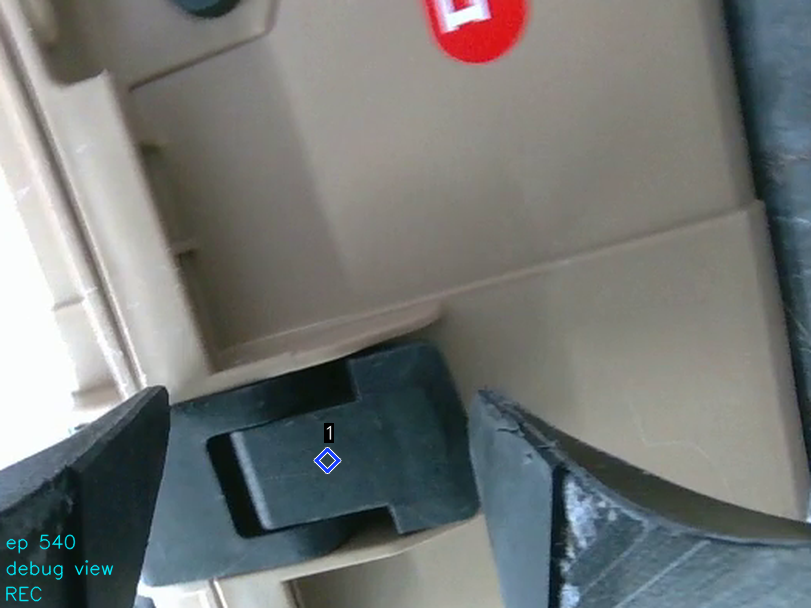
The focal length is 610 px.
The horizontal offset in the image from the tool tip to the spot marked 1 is 0.003 meters to the right.
